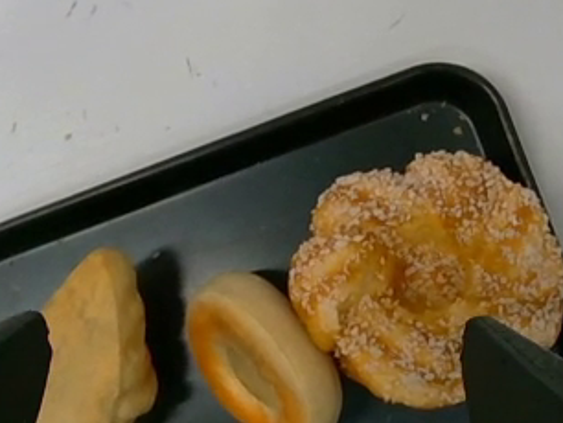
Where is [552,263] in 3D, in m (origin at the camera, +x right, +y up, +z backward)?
(0.119, -0.023, -0.315)

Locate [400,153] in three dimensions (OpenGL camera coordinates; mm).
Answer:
(66, 32, -403)

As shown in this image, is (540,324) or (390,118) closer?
(540,324)

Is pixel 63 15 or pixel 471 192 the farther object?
pixel 63 15

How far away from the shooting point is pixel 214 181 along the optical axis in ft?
1.374

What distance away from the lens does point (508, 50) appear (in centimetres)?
40.1

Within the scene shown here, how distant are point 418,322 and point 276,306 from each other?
6.7 cm

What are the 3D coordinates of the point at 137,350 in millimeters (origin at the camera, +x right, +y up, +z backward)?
(-75, -72, -372)

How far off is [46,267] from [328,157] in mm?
180

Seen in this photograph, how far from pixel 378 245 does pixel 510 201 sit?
2.43 inches

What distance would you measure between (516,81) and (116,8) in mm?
238

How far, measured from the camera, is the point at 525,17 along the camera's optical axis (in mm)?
401

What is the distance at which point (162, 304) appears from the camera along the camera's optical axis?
0.415 m

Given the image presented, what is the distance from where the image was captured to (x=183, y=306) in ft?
1.357

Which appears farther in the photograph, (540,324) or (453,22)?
(453,22)

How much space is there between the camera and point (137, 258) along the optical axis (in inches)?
16.58

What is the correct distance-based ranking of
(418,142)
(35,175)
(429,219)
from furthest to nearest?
1. (35,175)
2. (418,142)
3. (429,219)

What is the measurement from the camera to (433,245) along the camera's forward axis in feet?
1.099

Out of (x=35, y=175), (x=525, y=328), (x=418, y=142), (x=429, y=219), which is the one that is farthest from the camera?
(x=35, y=175)

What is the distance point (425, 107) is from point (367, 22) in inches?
2.34

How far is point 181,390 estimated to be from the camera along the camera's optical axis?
1.340ft

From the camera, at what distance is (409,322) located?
1.050ft

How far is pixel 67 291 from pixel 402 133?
0.657 ft
